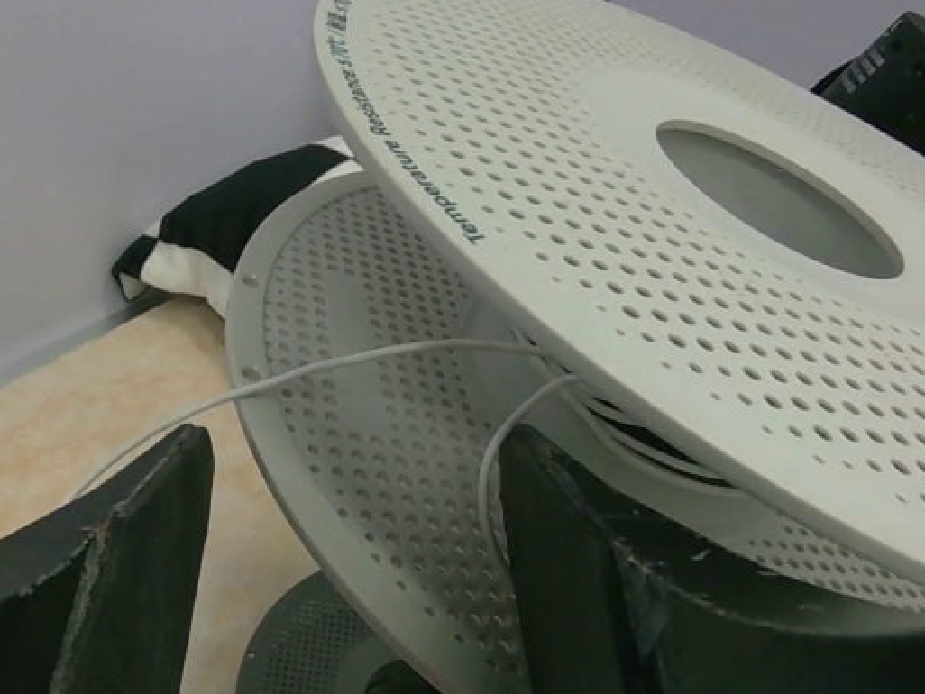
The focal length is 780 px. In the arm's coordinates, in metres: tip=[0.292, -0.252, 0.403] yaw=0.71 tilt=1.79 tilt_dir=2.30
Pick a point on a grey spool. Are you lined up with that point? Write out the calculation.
Grey spool: pixel (318, 666)
Going straight down, the gripper lands at: (355, 444)
Error right in the image ≈ 0.009 m, after correcting for the viewing angle (in raw pixels, the point is left of the landing spot)
Error up in the image ≈ 0.139 m, after correcting for the viewing angle (in raw pixels, the point is below the landing spot)
Image right, in the arm's axes = (cos(yaw), sin(yaw)) = (cos(0.71), sin(0.71)) = (0.758, 0.652)
Image up, in the arm's axes = (-sin(yaw), cos(yaw)) = (-0.652, 0.758)
Move = error right × image right + error up × image up = 0.009 × (0.758, 0.652) + 0.139 × (-0.652, 0.758) = (-0.084, 0.111) m
Target = tip + move = (0.292, -0.252) + (-0.084, 0.111) = (0.208, -0.141) m
Distance to move = √((-0.084)² + 0.111²) = 0.139 m
Lined up (within 0.02 m)? 0.139 ≥ 0.02, so no
